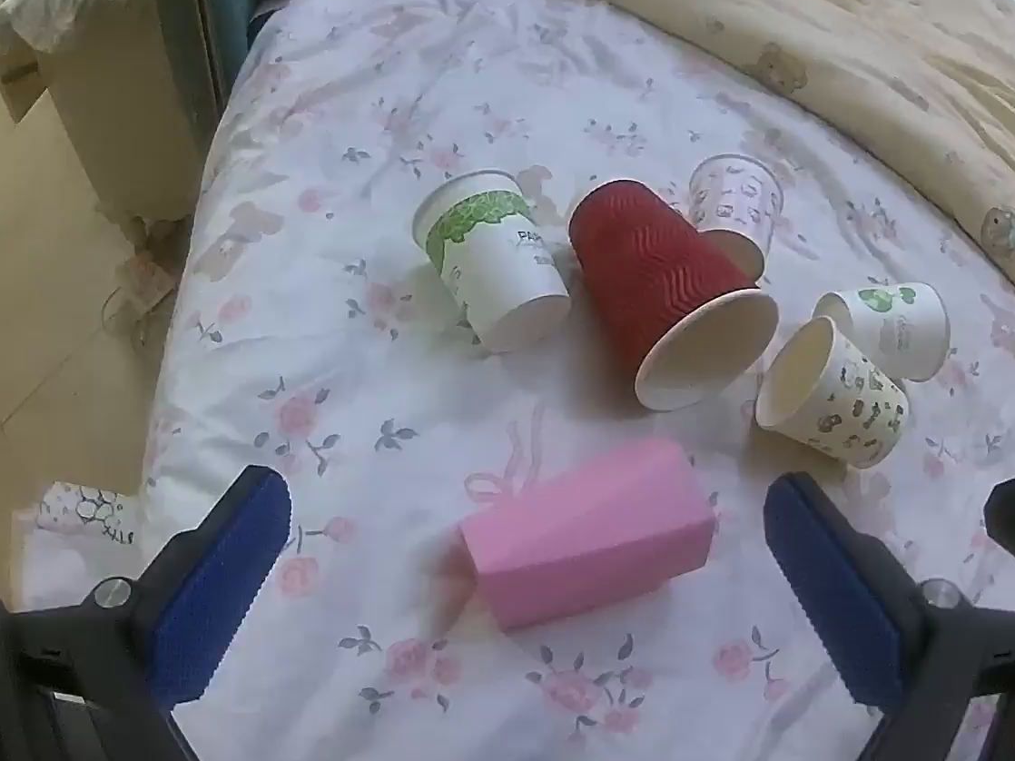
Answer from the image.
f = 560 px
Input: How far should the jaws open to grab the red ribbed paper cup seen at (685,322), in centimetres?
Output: Around 7.2 centimetres, I'd say.
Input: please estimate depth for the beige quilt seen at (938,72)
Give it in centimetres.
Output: The camera is 53.7 centimetres from the beige quilt seen at (938,72).
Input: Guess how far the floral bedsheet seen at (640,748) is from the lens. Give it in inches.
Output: The depth is 7.2 inches.
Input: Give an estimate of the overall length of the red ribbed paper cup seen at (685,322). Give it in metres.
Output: Somewhere around 0.134 metres.
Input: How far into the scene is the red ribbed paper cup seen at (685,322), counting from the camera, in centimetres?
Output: It's 24.5 centimetres away.
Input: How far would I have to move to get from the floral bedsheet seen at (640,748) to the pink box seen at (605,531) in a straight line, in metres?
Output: Roughly 0.106 metres in a straight line.
